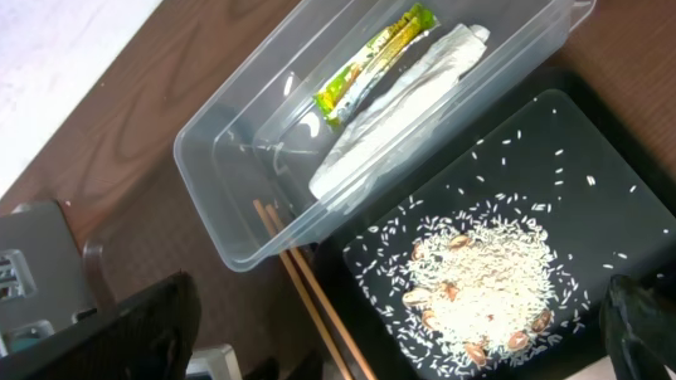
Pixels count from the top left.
**Estimate how far from the lens the black tray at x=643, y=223 is. No need to be exact.**
30 cm

**so is the black tray left of the tool tip or what
Reply YES or NO.**
NO

